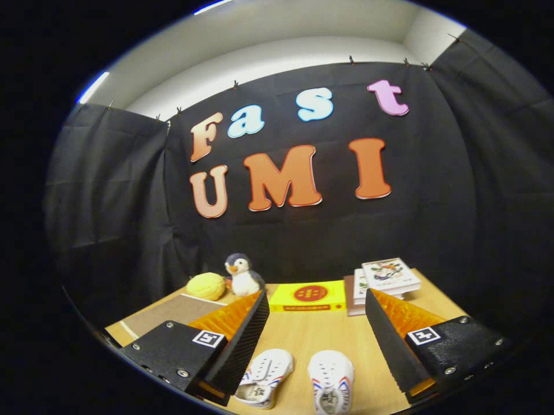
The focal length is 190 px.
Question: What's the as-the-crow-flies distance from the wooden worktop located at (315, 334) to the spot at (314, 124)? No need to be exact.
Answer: 0.96 meters.

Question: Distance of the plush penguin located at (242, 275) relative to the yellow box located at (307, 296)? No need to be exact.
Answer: 0.27 meters.

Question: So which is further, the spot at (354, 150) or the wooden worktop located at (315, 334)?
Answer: The spot at (354, 150).

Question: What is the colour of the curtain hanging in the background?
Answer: Black

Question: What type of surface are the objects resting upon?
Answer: A light wooden tabletop

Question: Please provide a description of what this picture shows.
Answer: A fisheye view shows a two-jawed gripper above a table holding a pair of white shoes, a plush penguin, a yellow box and some other items, with large letters reading "Fast UMI" on a dark curtain behind.

